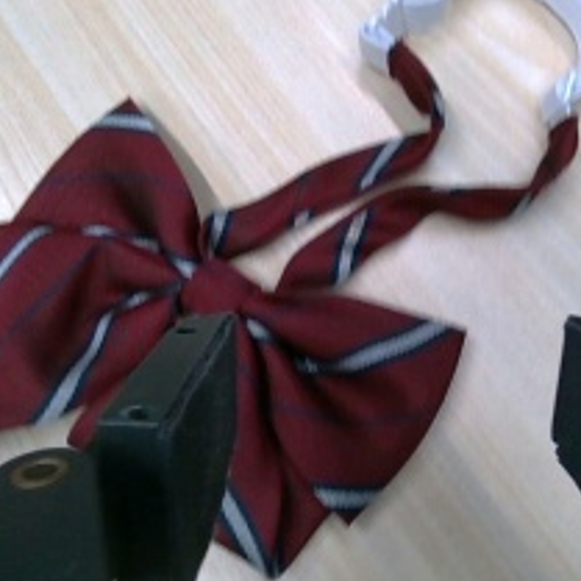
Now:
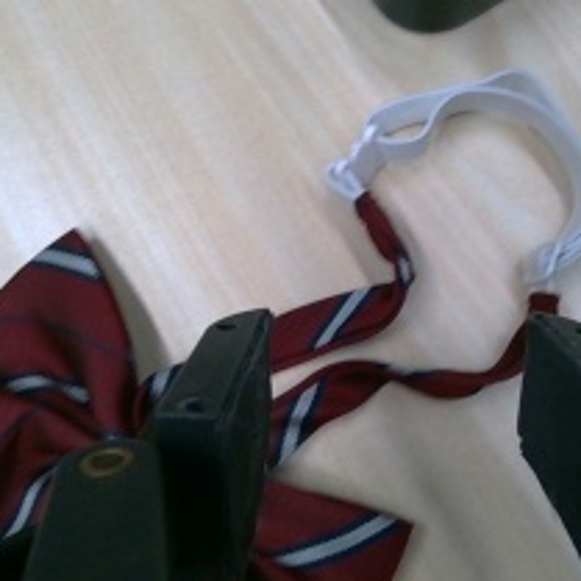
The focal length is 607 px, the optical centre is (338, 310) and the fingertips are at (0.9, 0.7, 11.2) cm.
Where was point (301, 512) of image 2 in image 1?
[361, 319]
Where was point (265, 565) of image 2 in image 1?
[325, 378]
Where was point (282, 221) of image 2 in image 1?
[318, 86]
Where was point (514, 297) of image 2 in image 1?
[535, 135]
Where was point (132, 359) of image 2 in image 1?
[192, 203]
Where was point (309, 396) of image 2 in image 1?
[359, 223]
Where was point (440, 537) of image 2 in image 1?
[490, 350]
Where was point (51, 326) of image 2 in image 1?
[109, 184]
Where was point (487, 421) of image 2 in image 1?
[523, 243]
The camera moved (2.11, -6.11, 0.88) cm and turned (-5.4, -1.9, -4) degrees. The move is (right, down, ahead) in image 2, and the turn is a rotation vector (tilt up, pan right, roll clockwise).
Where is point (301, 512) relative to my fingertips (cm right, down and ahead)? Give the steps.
Same point in image 1: (361, 319)
Lens distortion: small
Corrected for the turn = (361, 319) rotated by (5.4, 1.9, 4) degrees = (383, 264)
Parallax in y = 264 − 512 = -248 px
Pixels from centre = 264 − 310 = -46 px
Depth = (focal length × move down − pixels from centre × move ahead) ÷ parallax = (607 × (-6.11) − (-46) × 0.88) ÷ (-248) = (-3708.77 − (-40.48)) ÷ (-248) = -3668.29 ÷ (-248) = 14.8 cm
Right of the camera = (x − centre x) × depth ÷ focal length = (301 − 338) × 14.8 ÷ 607 = -0.9 cm
Down from the camera = (y − centre y) × depth ÷ focal length = (512 − 310) × 14.8 ÷ 607 = 4.9 cm
Offset = (right, down, depth) − fingertips = (-0.9, 4.9, 14.8) − (0.9, 0.7, 11.2) = (-1.8, 4.2, 3.6) cm
Between the fingers? no
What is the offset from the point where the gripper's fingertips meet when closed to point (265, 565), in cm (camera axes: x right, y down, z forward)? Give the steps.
Same point in image 1: (325, 378)
Lens distortion: small
Corrected for the turn = (325, 378) rotated by (5.4, 1.9, 4) degrees = (342, 320)
Parallax in y = 320 − 565 = -245 px
Pixels from centre = 320 − 310 = 10 px
Depth = (focal length × move down − pixels from centre × move ahead) ÷ parallax = (607 × (-6.11) − 10 × 0.88) ÷ (-245) = (-3708.77 − 8.8) ÷ (-245) = -3717.57 ÷ (-245) = 15.2 cm
Right of the camera = (x − centre x) × depth ÷ focal length = (265 − 338) × 15.2 ÷ 607 = -1.8 cm
Down from the camera = (y − centre y) × depth ÷ focal length = (565 − 310) × 15.2 ÷ 607 = 6.4 cm
Offset = (right, down, depth) − fingertips = (-1.8, 6.4, 15.2) − (0.9, 0.7, 11.2) = (-2.7, 5.7, 4.0) cm
Between the fingers? no
